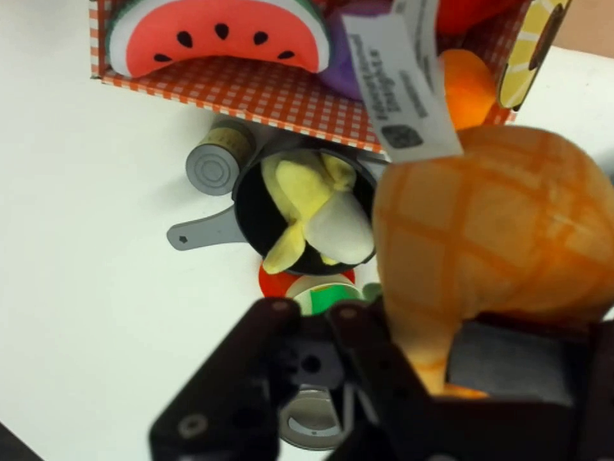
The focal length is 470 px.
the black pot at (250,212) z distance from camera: 36.9 centimeters
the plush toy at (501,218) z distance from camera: 11.3 centimeters
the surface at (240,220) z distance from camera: 36.0 centimeters
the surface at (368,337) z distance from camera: 11.3 centimeters
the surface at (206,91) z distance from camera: 30.4 centimeters
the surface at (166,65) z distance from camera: 31.5 centimeters
